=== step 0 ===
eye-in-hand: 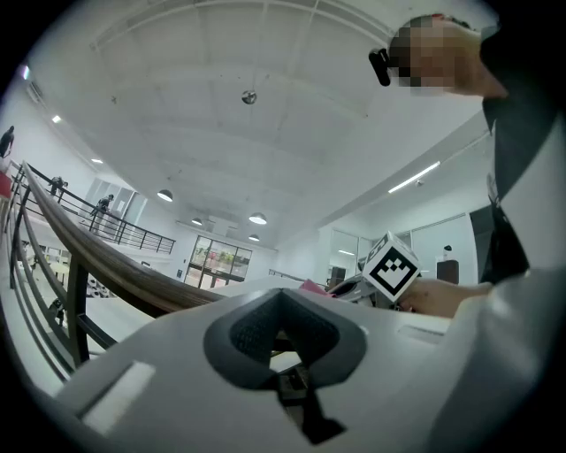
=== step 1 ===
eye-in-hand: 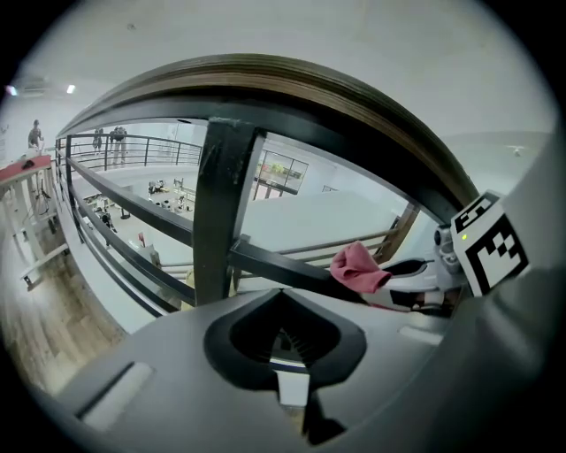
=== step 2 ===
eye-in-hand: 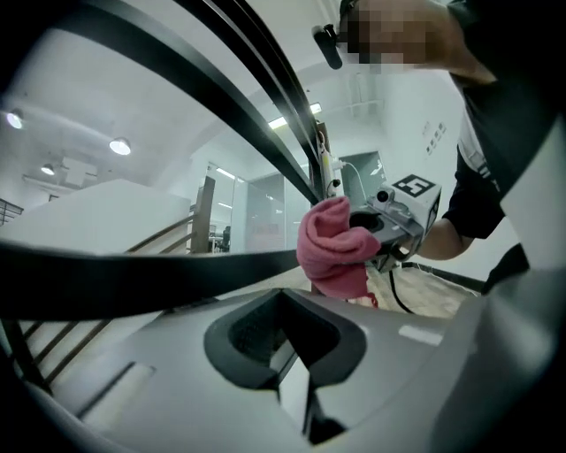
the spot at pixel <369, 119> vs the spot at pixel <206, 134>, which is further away spot at pixel <369, 119>
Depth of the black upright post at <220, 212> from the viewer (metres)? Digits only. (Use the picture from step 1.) 0.14
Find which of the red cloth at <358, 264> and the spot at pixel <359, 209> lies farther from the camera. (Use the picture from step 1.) spot at pixel <359, 209>
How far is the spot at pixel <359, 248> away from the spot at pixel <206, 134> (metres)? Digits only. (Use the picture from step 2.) 2.29
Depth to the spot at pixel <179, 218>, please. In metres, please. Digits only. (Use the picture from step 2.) 1.11
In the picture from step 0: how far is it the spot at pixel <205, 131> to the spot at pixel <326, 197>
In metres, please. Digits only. 2.92
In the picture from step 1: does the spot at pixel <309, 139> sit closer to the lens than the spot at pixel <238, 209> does yes
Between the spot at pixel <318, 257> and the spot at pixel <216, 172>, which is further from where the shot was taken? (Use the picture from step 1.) spot at pixel <318, 257>
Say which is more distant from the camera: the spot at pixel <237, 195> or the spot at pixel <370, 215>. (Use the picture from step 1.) spot at pixel <370, 215>
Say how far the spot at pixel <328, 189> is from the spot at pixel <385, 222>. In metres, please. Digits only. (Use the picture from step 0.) 1.77
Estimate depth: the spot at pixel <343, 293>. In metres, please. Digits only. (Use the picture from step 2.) 0.13
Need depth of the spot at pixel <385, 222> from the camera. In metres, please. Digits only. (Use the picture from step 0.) 2.70
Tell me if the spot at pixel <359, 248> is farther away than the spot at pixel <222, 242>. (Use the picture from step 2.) no
